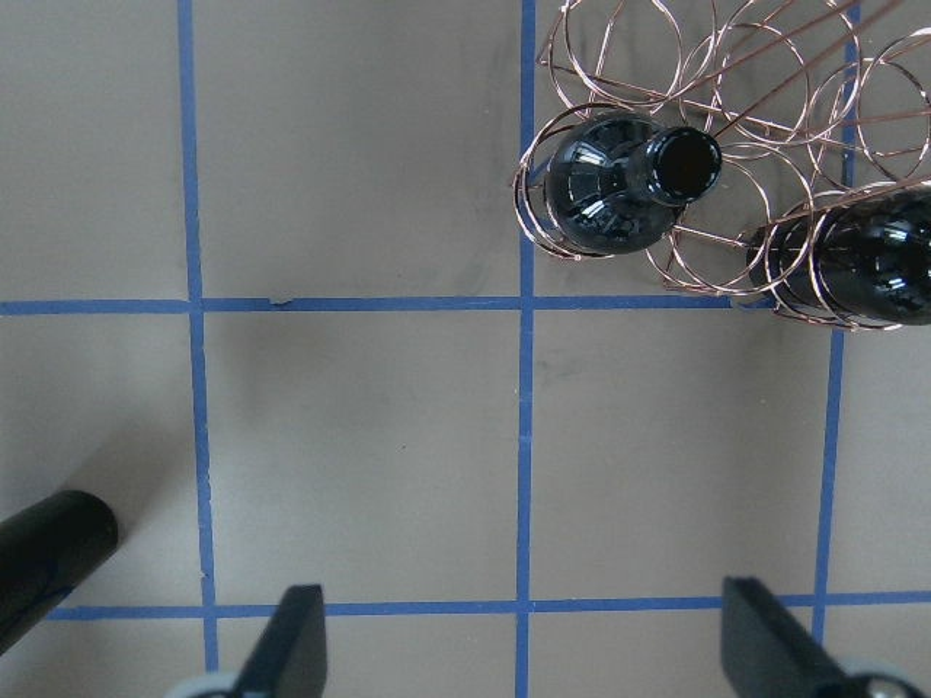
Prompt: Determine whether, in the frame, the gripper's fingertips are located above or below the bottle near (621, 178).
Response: below

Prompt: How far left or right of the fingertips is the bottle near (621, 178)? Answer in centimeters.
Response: 5.8 right

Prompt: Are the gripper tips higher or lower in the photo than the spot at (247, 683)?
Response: higher

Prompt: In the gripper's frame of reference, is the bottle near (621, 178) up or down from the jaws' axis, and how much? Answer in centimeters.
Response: 11.9 up

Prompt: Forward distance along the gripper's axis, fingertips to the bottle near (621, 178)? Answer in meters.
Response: 0.163

